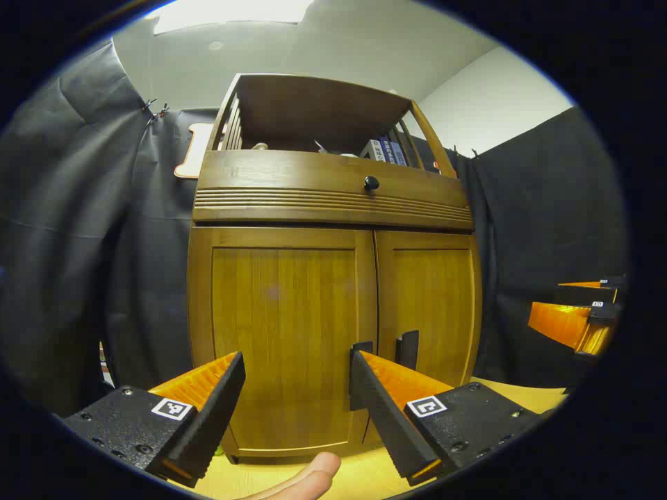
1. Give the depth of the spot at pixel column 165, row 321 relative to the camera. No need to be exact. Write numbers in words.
Five hundred one millimetres
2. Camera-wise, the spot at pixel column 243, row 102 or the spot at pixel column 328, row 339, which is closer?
The spot at pixel column 328, row 339
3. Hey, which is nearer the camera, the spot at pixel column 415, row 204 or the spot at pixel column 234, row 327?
The spot at pixel column 234, row 327
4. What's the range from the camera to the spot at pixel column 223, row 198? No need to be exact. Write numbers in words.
Two hundred sixty-eight millimetres
